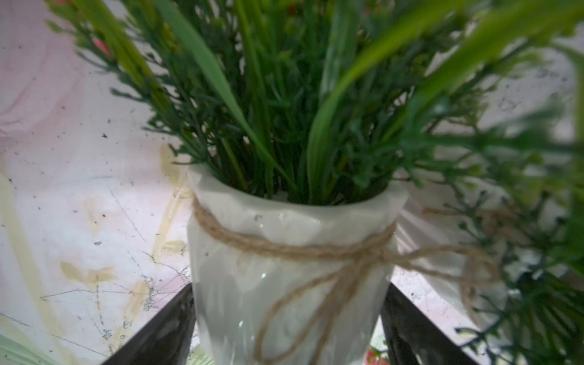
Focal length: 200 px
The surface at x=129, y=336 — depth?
I'd estimate 17.3 cm.

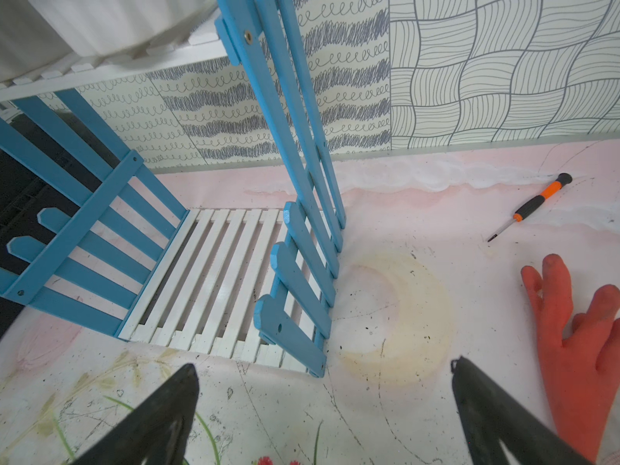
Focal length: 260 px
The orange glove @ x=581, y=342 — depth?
I'd estimate 21.7 cm.

